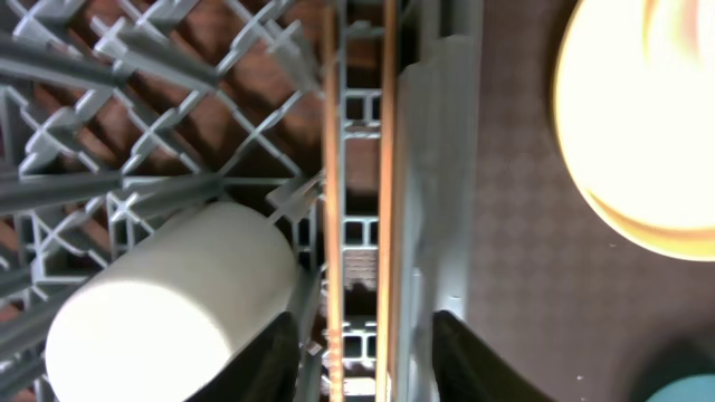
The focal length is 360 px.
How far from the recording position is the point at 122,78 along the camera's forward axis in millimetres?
189

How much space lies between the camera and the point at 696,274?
8.80 inches

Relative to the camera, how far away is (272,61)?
191mm

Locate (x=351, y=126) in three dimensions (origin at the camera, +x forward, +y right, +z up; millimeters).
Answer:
(190, -4, 39)

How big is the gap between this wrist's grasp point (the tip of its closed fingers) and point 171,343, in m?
0.060

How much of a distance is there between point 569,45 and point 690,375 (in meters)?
0.224

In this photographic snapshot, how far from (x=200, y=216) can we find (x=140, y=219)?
42 mm

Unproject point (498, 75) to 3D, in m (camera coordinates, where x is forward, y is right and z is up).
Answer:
(0.205, 0.079, 0.072)

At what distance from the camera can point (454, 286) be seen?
118 millimetres

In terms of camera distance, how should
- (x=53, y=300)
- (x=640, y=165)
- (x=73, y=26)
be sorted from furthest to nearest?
(x=640, y=165) → (x=73, y=26) → (x=53, y=300)

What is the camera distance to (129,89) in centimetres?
19.2

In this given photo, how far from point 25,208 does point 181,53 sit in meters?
0.083

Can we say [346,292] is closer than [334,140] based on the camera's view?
No

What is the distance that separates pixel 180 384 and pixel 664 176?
0.264 m

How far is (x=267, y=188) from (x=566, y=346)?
0.685ft

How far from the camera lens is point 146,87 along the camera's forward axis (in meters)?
0.194

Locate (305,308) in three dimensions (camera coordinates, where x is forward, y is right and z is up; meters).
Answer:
(0.166, -0.025, -0.049)

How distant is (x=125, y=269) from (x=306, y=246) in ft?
0.311

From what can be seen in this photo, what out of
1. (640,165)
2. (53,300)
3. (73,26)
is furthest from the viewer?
(640,165)

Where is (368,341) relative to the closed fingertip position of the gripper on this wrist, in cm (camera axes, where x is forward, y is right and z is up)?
(11.7, 0.6, -4.8)

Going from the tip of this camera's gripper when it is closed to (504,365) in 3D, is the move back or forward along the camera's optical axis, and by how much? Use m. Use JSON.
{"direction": "back", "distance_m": 0.031}

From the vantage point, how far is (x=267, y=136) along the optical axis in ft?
0.630

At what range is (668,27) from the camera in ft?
0.635

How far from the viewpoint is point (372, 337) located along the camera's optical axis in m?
0.213

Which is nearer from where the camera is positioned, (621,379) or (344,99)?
(344,99)

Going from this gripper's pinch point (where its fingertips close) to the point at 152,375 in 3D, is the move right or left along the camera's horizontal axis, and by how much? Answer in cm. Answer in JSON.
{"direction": "left", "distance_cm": 6.4}

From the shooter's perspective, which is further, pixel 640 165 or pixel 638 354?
pixel 638 354
